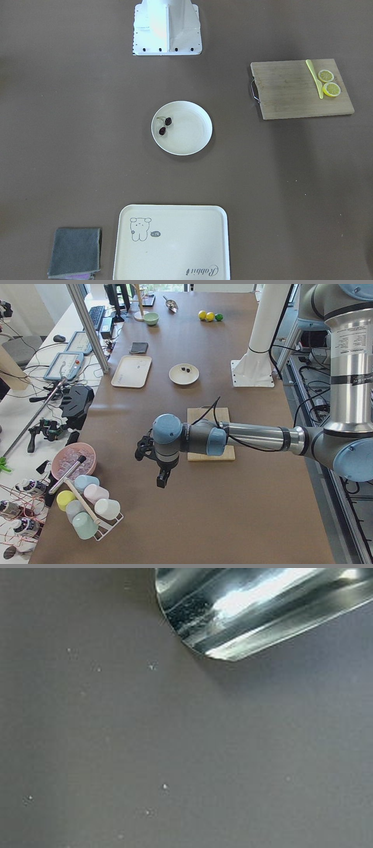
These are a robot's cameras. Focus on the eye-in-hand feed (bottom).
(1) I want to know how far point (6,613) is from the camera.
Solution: About 34.2 cm
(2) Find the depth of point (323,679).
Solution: About 35.1 cm
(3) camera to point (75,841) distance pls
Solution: About 33.8 cm
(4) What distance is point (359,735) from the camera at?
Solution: About 35.1 cm
